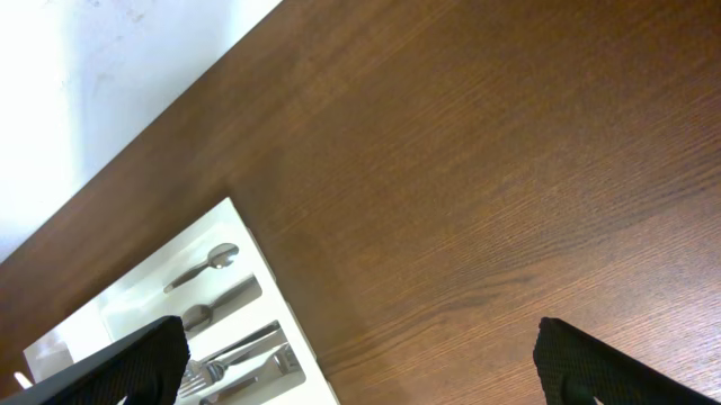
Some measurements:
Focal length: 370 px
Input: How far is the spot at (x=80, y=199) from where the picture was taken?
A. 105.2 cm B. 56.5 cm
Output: B
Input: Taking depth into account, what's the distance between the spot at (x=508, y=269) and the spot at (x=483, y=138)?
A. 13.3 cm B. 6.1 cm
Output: A
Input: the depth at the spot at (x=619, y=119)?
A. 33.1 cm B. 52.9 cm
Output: A
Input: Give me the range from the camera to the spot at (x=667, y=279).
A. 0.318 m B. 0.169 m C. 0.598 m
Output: A
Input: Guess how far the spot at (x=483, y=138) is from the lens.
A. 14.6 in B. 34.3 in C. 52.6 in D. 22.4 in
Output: A
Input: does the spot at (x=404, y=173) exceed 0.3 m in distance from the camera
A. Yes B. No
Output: A
